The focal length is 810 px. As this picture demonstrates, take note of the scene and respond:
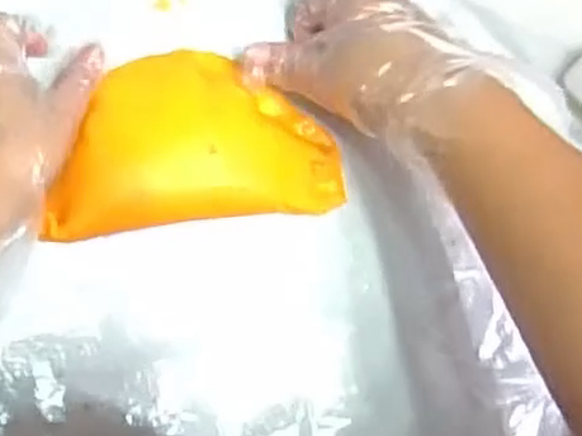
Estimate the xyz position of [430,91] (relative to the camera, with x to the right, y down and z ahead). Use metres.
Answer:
(0.064, -0.059, 0.394)

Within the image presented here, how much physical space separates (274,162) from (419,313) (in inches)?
5.08

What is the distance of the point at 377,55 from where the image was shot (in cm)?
41.4

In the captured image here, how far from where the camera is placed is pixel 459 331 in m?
0.509

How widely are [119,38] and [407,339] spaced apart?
0.811ft

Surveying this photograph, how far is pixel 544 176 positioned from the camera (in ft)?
1.155

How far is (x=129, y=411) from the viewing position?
0.448 m

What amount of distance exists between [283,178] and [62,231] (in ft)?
0.424

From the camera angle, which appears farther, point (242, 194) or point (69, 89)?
point (242, 194)

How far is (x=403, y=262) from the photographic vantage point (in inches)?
19.77

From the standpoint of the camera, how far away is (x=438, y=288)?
0.507 metres

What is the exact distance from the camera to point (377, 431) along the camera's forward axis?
0.490 meters

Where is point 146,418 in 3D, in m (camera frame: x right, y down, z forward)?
(-0.082, 0.113, 0.451)

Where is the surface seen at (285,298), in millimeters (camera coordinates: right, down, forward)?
(-4, 49, 497)

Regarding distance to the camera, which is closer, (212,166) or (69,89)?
(69,89)

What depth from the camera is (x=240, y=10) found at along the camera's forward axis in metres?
0.478

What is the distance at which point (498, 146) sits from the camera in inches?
14.40

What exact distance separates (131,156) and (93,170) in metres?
0.022

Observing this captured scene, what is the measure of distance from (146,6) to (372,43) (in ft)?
0.455

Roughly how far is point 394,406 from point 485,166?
0.187m
